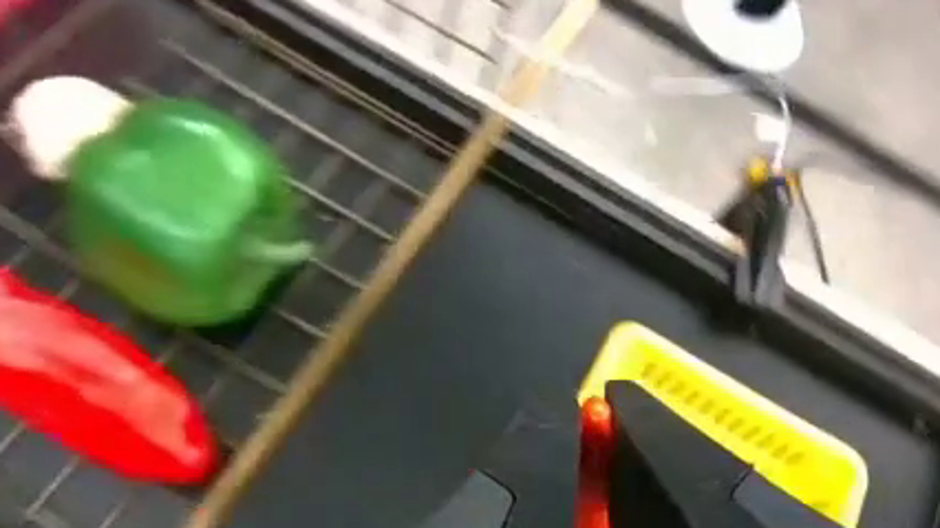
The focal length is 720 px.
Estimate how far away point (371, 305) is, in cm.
32.2
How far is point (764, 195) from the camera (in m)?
0.365
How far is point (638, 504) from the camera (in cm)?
8.1
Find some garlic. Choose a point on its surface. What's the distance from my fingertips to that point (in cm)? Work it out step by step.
Where the fingertips would meet: at (604, 418), depth ~ 10.9 cm
Garlic: at (65, 109), depth ~ 29.1 cm
Ahead = object depth - fingertip depth = 29.1 - 10.9 = 18.2 cm
Right of the fingertips ~ -20.2 cm
Down from the fingertips ~ -9.4 cm
Straight-line distance = sqrt(ahead**2 + right**2 + down**2) = sqrt(18.2**2 + (-20.2)**2 + (-9.4)**2) = 28.8 cm
